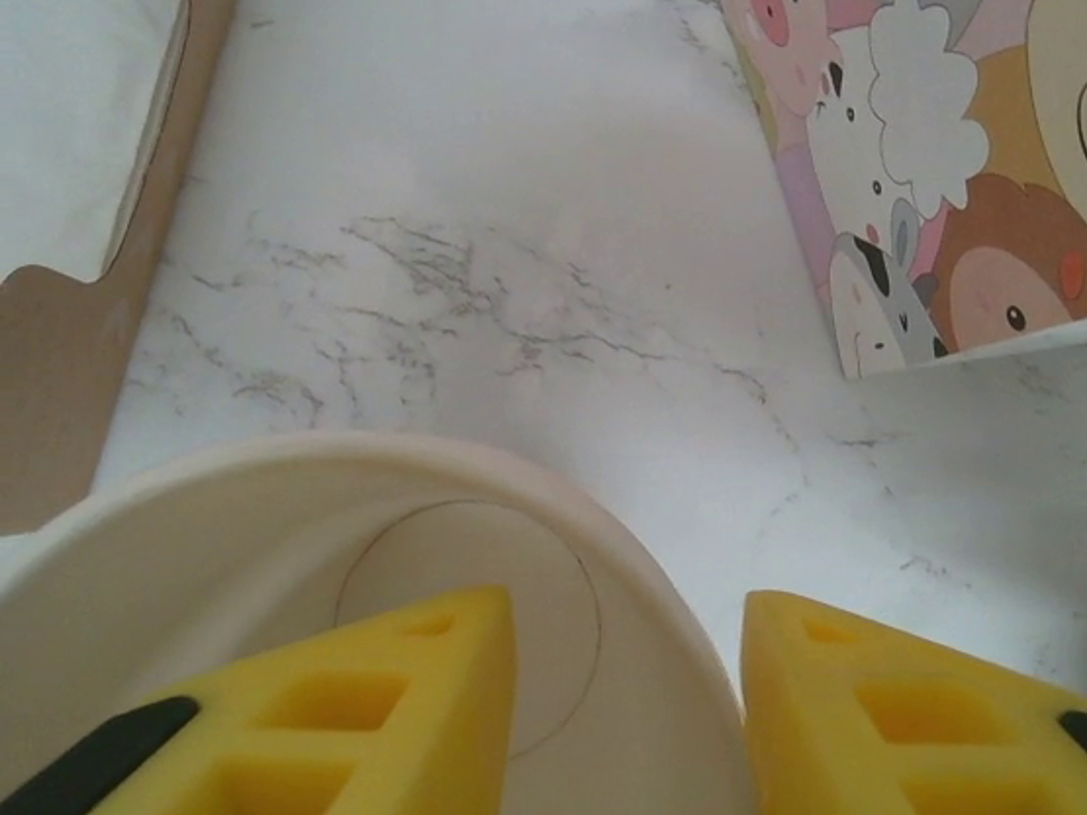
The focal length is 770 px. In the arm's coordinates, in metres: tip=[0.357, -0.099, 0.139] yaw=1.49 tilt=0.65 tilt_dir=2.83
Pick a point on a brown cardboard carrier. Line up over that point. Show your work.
Brown cardboard carrier: pixel (67, 332)
Spot straight below the gripper: (558, 539)
Offset right in the picture ≈ -0.119 m
Offset up in the picture ≈ 0.052 m
Picture right, in the arm's axes = (cos(yaw), sin(yaw)) = (cos(1.49), sin(1.49)) = (0.081, 0.997)
Picture up, in the arm's axes = (-sin(yaw), cos(yaw)) = (-0.997, 0.081)
Move = offset right · picture right + offset up · picture up = -0.119 · (0.081, 0.997) + 0.052 · (-0.997, 0.081) = (-0.061, -0.114) m
Goal = tip + move = (0.357, -0.099) + (-0.061, -0.114) = (0.296, -0.213) m
Distance to move = √((-0.061)² + (-0.114)²) = 0.129 m
Lined up before the move (within 0.02 m)? 0.129 ≥ 0.02, so no
